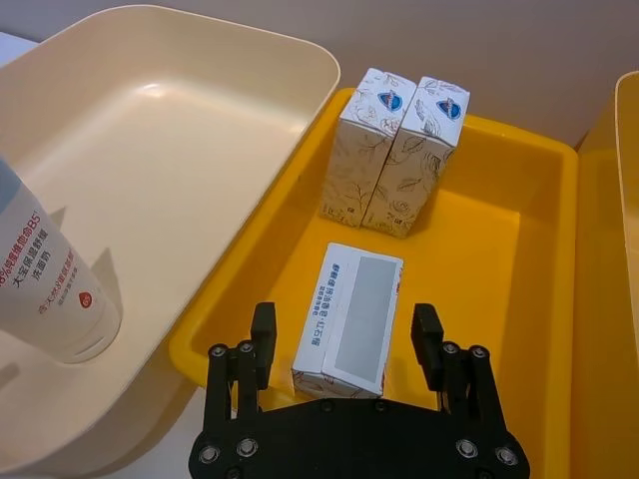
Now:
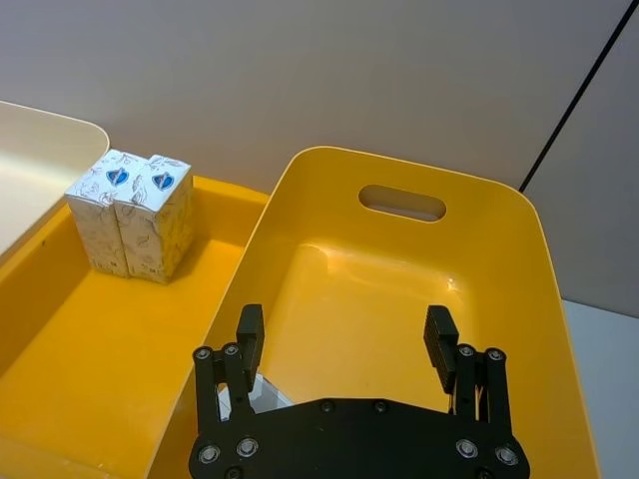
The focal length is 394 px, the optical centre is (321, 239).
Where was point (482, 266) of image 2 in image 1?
out of view
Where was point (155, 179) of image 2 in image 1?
[440, 105]
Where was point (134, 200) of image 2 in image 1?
[427, 130]
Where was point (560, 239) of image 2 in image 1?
out of view
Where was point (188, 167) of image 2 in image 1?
[468, 94]
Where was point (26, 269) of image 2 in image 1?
[285, 209]
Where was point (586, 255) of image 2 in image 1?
out of view
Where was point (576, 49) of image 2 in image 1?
out of view
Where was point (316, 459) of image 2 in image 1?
on the gripper
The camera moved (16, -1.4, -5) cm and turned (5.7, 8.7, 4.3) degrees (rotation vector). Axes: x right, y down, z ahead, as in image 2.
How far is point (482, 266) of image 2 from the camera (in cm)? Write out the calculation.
Same point in image 1: out of view, so can't triangulate
Estimated depth ≈ 36.8 cm
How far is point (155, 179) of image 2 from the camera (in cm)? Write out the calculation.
Same point in image 1: (440, 105)
Lens distortion: small
With the camera's turn undone = (440, 105) rotated by (-5.7, -8.7, -4.3) degrees = (367, 145)
Shift in x = 367 − 155 = 212 px
Pixels from centre = 367 − 321 = 46 px
Depth = (focal length × move right − pixels from centre × move ahead) ÷ shift = (394 × 16 − 46 × (-5)) ÷ 212 = (6304 − (-230)) ÷ 212 = 6534 ÷ 212 = 30.8 cm
